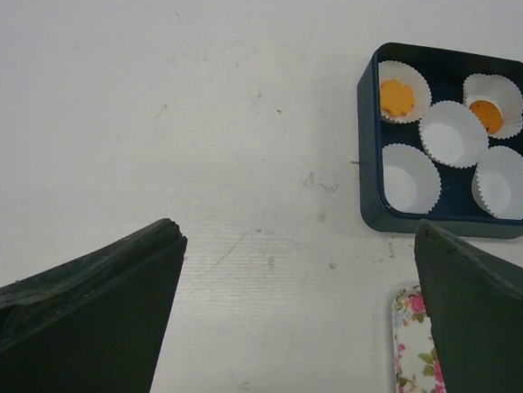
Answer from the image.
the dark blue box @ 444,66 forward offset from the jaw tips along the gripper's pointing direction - 29 centimeters
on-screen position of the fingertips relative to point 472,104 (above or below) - below
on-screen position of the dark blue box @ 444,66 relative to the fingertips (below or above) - above
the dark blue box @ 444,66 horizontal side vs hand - right
